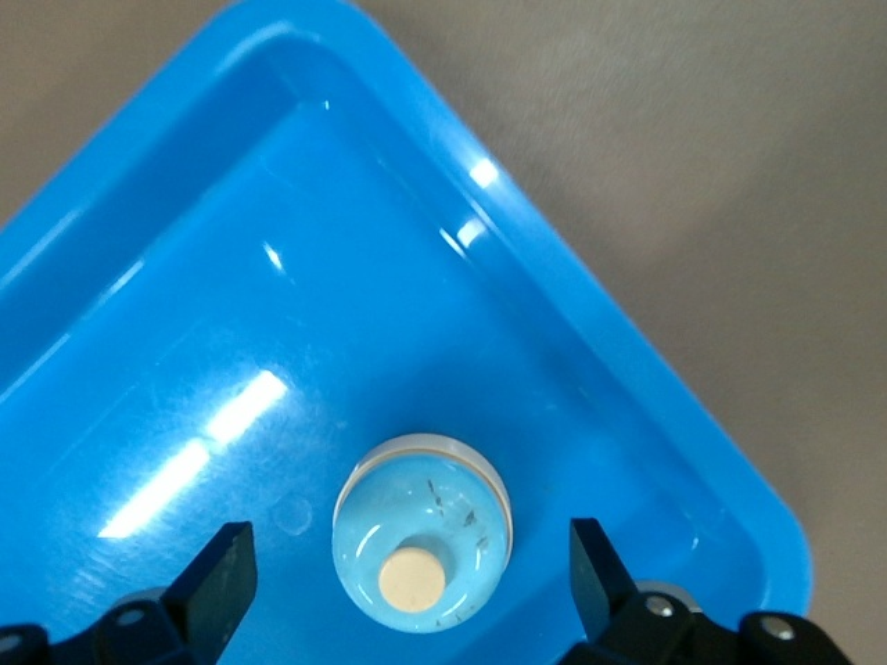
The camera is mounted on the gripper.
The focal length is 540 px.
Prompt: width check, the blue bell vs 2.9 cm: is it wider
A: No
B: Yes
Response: B

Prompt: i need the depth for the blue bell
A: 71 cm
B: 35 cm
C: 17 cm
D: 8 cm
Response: C

